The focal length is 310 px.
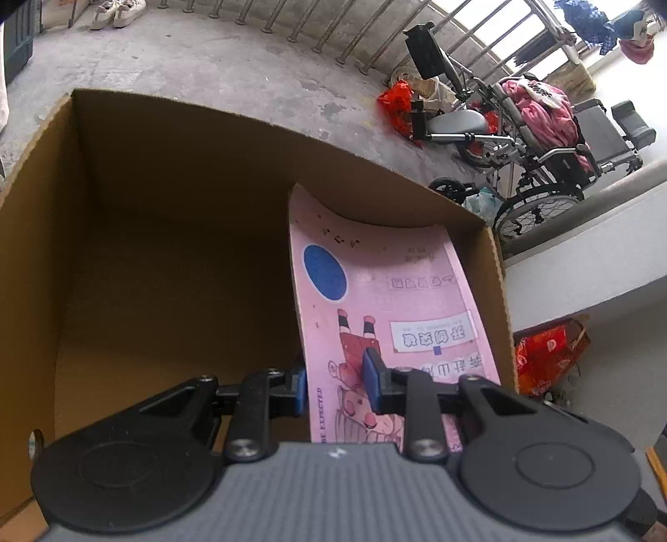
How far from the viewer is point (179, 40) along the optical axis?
91.3cm

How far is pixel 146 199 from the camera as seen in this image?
189mm

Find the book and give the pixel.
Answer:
(375, 292)

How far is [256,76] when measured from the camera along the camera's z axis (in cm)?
107.5

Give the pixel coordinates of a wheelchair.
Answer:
[602, 135]

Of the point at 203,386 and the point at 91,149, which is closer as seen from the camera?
the point at 203,386

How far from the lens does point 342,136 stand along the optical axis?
3.937ft

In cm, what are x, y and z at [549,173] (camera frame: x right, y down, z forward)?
(91.8, -48.1, 106.3)

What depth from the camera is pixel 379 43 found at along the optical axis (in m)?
1.369

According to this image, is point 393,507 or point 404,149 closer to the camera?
point 393,507

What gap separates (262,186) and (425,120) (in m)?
0.922

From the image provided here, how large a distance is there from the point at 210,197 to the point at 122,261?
8.1cm

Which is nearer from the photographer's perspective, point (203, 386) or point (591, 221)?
point (203, 386)

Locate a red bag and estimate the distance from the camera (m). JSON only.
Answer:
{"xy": [396, 104], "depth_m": 1.321}

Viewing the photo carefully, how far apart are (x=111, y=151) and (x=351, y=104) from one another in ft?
4.723

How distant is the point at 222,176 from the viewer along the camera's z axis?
182 millimetres

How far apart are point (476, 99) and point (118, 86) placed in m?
1.599

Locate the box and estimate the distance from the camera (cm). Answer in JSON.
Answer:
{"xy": [138, 259], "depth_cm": 19.2}

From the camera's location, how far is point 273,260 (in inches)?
9.85

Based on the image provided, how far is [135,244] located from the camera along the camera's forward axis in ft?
0.635

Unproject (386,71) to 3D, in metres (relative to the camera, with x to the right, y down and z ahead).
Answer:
(0.290, -1.293, 1.550)

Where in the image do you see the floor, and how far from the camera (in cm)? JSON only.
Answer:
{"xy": [259, 71], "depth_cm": 109.4}
